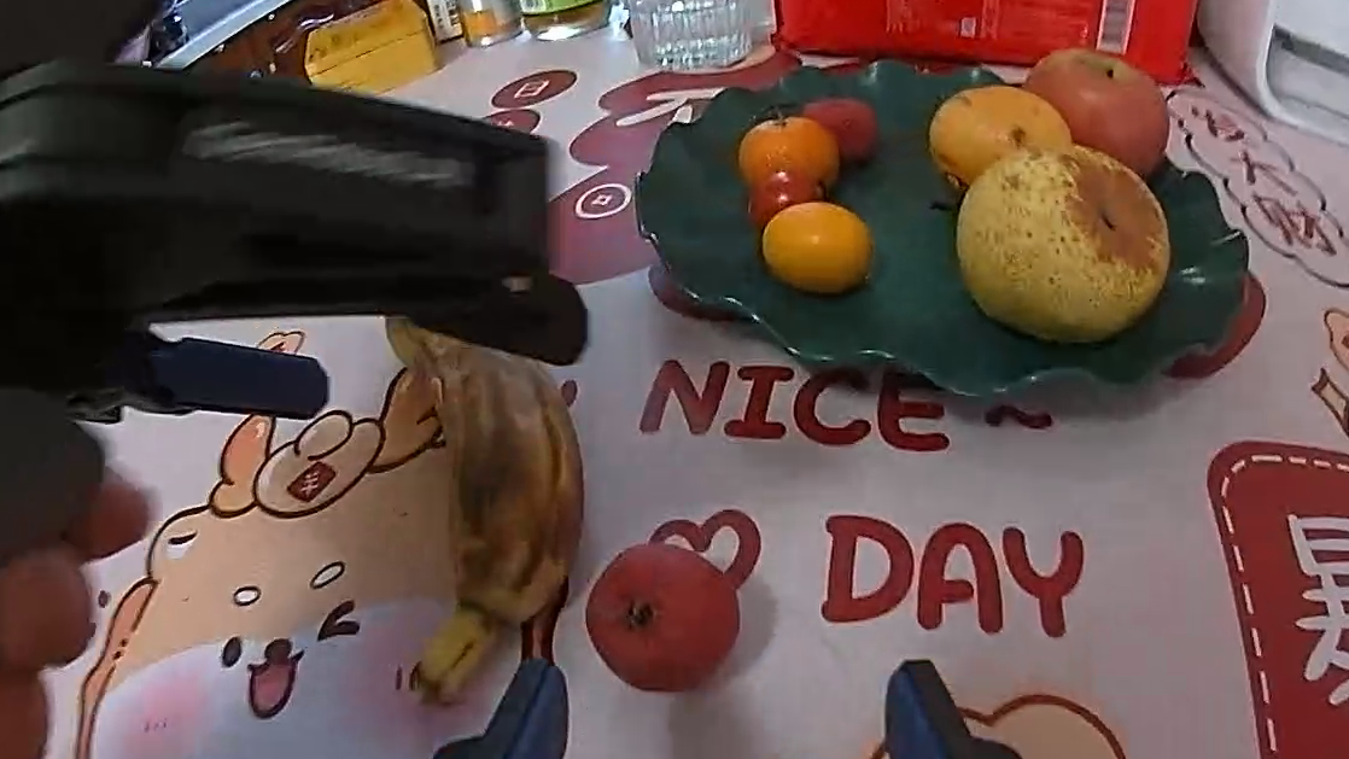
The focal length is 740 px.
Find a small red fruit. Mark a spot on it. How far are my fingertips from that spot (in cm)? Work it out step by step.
Where the fingertips would meet: pixel (731, 685), depth ≈ 12.9 cm
Small red fruit: pixel (664, 619), depth ≈ 15.3 cm
Ahead = object depth − fingertip depth = 15.3 − 12.9 = 2.4 cm
Right of the fingertips ≈ -1.4 cm
Down from the fingertips ≈ -0.8 cm
Total distance = √(ahead² + right² + down²) = √(2.4² + (-1.4)² + (-0.8)²) = 2.9 cm
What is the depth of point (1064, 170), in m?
0.187
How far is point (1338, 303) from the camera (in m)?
0.241
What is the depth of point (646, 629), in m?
0.152
